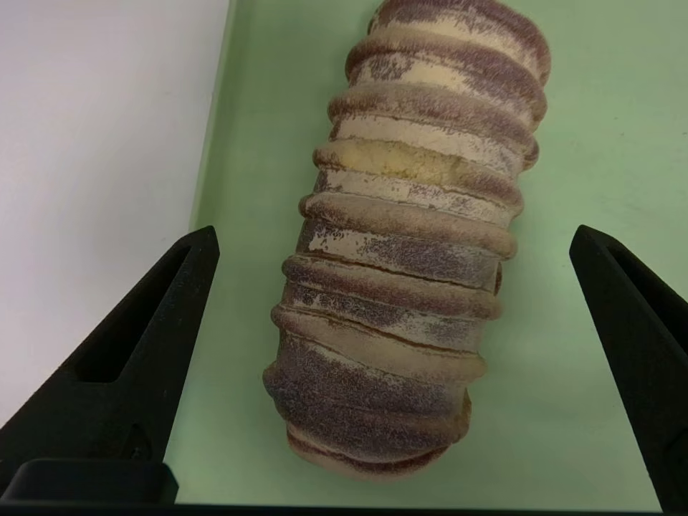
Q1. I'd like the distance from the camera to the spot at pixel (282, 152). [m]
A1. 0.181 m.

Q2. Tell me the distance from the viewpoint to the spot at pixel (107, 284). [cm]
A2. 19.5 cm.

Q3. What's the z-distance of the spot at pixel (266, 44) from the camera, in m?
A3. 0.184 m.

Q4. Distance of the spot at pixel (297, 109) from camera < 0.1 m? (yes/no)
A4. No.

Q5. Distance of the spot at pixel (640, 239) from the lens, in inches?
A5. 6.2 in.

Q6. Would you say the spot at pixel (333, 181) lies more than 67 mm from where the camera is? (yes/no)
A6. Yes.

